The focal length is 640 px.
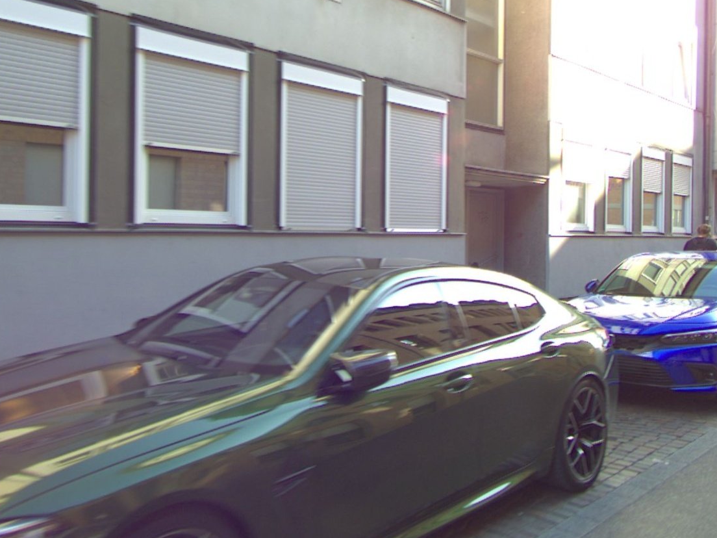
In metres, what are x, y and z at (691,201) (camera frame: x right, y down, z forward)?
(7.13, -1.45, 15.04)

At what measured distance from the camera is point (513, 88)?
10.7 m

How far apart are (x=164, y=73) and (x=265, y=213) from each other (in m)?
1.61

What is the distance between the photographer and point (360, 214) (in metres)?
7.21

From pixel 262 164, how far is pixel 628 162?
334 inches

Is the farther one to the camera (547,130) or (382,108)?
(547,130)

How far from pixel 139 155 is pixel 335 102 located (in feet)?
7.98

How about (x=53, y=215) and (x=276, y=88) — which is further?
(x=276, y=88)

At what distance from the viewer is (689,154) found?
48.5ft

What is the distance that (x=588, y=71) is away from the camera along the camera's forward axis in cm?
1106

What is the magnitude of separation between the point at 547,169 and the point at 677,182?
5.22m

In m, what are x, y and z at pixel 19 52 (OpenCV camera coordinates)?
(-2.50, -1.53, 4.41)

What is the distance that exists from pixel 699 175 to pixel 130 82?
13.7m

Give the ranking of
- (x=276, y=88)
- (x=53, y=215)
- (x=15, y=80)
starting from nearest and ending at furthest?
1. (x=15, y=80)
2. (x=53, y=215)
3. (x=276, y=88)

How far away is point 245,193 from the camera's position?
603cm

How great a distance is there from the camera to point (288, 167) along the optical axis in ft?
21.1

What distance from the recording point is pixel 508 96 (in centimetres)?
1075

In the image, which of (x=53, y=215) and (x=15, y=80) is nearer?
(x=15, y=80)

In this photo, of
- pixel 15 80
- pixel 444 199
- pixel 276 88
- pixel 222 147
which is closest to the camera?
pixel 15 80

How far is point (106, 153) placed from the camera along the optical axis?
494 centimetres

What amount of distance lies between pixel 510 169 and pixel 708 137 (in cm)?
831

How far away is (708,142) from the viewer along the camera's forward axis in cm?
1548

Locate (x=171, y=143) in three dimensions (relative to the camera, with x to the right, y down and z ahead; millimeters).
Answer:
(-1638, -1044, 5409)
